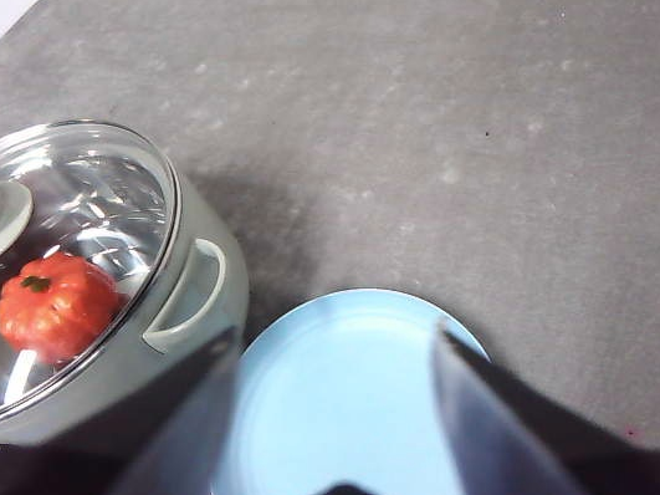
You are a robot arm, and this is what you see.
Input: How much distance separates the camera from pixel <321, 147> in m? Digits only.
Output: 0.554
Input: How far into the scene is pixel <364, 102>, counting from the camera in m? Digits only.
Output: 0.573
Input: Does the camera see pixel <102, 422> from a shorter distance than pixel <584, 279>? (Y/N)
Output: Y
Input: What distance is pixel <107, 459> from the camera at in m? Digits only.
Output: 0.069
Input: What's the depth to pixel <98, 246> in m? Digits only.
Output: 0.479
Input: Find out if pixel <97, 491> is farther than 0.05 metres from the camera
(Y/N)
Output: Y
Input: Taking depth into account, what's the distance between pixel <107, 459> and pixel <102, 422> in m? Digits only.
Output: 0.018
